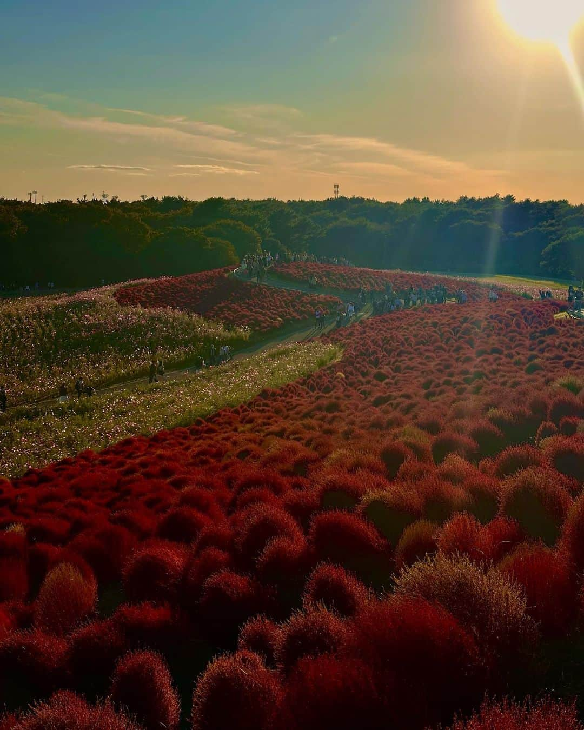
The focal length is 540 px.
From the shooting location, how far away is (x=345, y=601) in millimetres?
5398

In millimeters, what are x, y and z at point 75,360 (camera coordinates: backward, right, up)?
(-35625, -14306, 268)

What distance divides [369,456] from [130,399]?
61.4 feet

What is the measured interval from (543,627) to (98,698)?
3.89 metres

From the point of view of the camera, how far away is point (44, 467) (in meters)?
17.9

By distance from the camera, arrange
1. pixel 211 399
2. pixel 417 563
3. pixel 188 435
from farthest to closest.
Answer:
pixel 211 399 → pixel 188 435 → pixel 417 563

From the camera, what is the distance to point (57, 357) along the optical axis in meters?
36.2

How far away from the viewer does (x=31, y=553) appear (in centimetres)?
837

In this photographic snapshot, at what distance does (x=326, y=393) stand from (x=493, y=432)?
37.2ft

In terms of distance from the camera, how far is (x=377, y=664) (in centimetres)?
407

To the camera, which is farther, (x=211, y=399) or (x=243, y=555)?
(x=211, y=399)

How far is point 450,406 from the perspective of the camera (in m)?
13.5

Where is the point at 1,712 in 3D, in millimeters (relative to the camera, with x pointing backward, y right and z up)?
(-5027, -2709, -3244)

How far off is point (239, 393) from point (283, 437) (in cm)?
1025

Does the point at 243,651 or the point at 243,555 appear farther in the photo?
the point at 243,555

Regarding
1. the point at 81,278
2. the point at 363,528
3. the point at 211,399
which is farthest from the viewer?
the point at 81,278

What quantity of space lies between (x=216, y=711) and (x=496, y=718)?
2194 mm

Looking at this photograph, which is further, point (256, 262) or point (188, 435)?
point (256, 262)

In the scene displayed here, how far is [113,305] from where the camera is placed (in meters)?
45.8

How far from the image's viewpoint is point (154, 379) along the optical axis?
3155 cm

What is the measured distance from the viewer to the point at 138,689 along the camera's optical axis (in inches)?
191

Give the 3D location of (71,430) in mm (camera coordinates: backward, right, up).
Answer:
(-21609, -8851, -2632)

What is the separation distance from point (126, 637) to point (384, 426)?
8.79 meters
